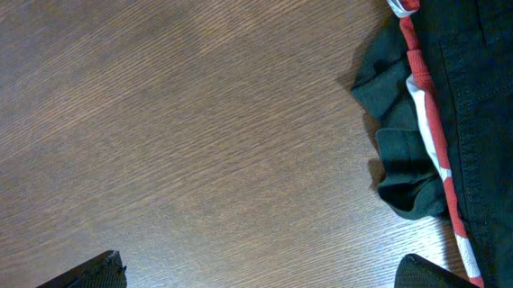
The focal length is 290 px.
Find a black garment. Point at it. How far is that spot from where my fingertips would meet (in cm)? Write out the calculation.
Where the fingertips would meet: at (259, 268), depth ≈ 9.5 cm
Black garment: at (411, 190), depth ≈ 23.9 cm
Forward = object depth - fingertip depth = 23.9 - 9.5 = 14.4 cm
Right of the fingertips ≈ 12.5 cm
Down from the fingertips ≈ -1.1 cm
Straight-line distance = sqrt(forward^2 + right^2 + down^2) = sqrt(14.4^2 + 12.5^2 + (-1.1)^2) = 19.1 cm
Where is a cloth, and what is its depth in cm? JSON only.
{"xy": [419, 81], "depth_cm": 21.9}
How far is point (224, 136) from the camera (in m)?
0.26
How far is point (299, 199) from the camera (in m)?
0.26
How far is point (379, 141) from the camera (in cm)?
24.2
